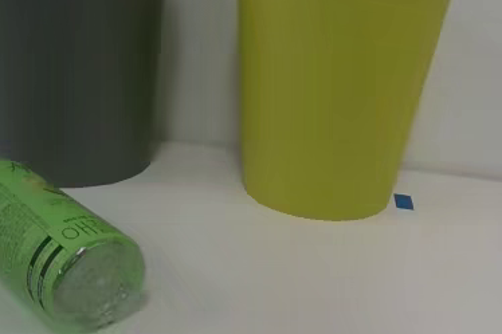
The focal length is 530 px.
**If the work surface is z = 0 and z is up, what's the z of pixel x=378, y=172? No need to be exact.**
50mm

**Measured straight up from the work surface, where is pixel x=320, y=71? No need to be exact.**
139mm

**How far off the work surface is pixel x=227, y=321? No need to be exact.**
0mm

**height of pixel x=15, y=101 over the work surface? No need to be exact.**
81mm

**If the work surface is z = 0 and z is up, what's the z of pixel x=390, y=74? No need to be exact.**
143mm

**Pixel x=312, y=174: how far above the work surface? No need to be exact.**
46mm

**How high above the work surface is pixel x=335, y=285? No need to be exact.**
0mm

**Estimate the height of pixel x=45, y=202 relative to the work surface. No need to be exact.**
65mm

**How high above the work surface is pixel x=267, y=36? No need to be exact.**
160mm

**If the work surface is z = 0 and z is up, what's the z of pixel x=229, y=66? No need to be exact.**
99mm

